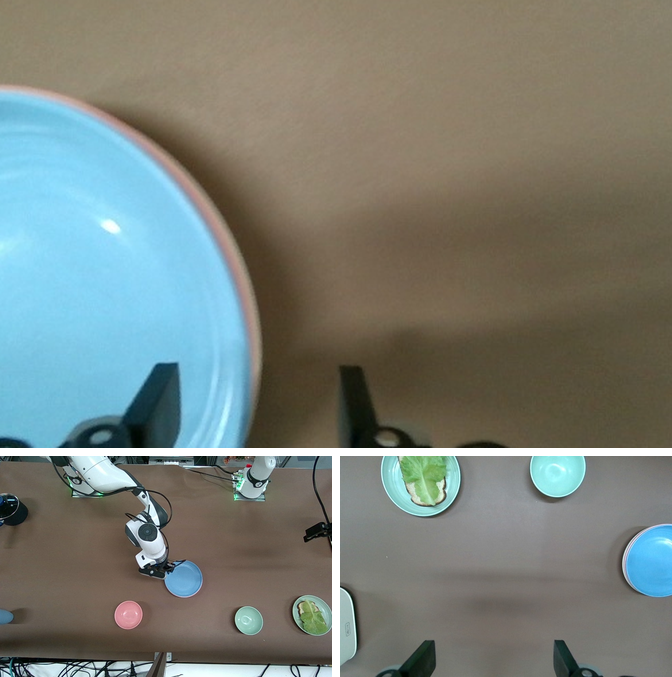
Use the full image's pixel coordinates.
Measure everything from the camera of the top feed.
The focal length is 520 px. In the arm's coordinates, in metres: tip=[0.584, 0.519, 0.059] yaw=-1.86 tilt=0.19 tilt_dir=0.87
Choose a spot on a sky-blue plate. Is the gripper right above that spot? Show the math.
Sky-blue plate: pixel (36, 310)
Going straight down, the gripper lands at: (293, 339)
Gap right in the picture ~ -0.117 m
Gap up in the picture ~ 0.010 m
Picture right, in the arm's axes = (cos(yaw), sin(yaw)) = (cos(-1.86), sin(-1.86)) = (-0.285, -0.958)
Picture up, in the arm's axes = (-sin(yaw), cos(yaw)) = (0.958, -0.285)
Move = gap right * picture right + gap up * picture up = -0.117 * (-0.285, -0.958) + 0.010 * (0.958, -0.285) = (0.043, 0.109) m
New position = tip + move = (0.584, 0.519) + (0.043, 0.109) = (0.627, 0.628) m
Length of the move = sqrt(0.043**2 + 0.109**2) = 0.117 m
Lined up (within 0.02 m)? 0.117 >= 0.02, so no
